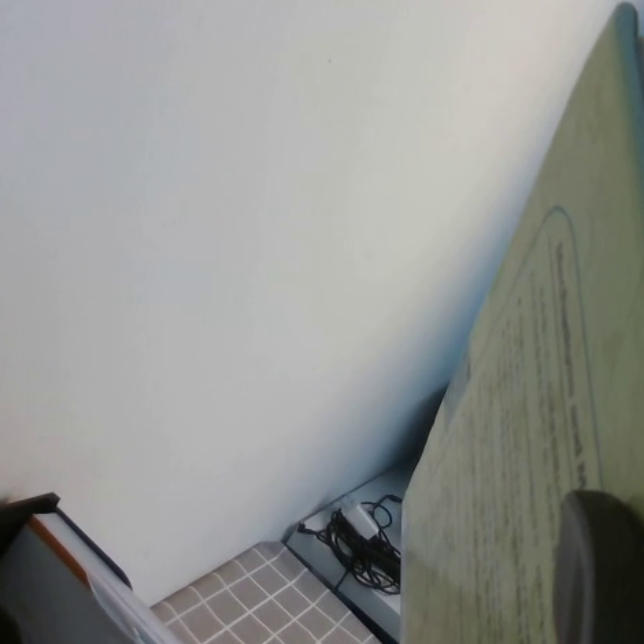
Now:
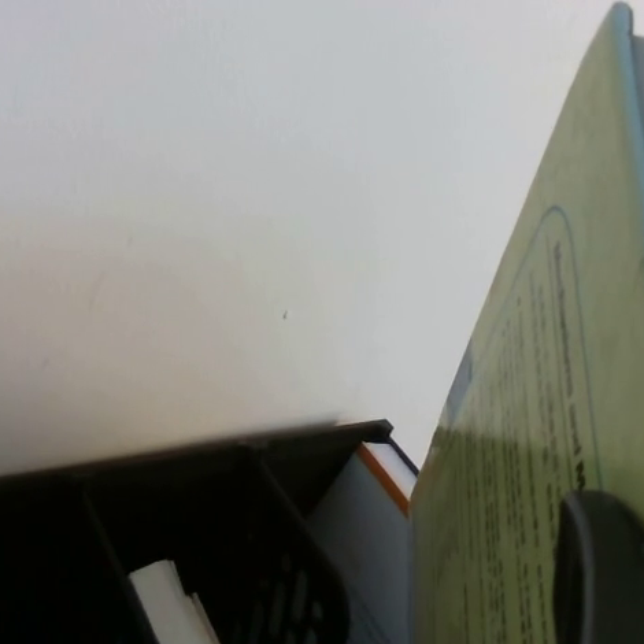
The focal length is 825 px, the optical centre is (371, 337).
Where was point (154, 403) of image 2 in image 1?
out of view
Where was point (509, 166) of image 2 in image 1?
[143, 298]
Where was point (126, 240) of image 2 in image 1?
out of view
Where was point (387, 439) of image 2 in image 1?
[55, 508]
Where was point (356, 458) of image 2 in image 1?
[28, 528]
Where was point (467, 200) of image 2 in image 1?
[111, 324]
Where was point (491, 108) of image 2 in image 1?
[124, 264]
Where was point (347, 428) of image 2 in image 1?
[18, 505]
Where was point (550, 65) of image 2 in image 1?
[167, 232]
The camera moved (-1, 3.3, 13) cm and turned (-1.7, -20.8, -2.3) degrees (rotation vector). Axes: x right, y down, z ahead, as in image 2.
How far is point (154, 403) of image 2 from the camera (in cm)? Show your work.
In image 1: out of view, so can't triangulate
Depth ≈ 31.4 cm
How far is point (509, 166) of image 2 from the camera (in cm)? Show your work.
In image 1: (143, 298)
Lens distortion: small
With the camera's turn undone = (143, 298) rotated by (1.7, 20.8, 2.3) degrees = (450, 272)
Disparity in y = 272 - 166 = 106 px
Pixels from centre = 272 - 337 = -65 px
Depth = (focal length × move down - pixels from centre × move ahead) / disparity = (825 × 3.3 - (-65) × 13) / 106 = (2722.5 - (-845)) / 106 = 3567.5 / 106 = 33.7 cm
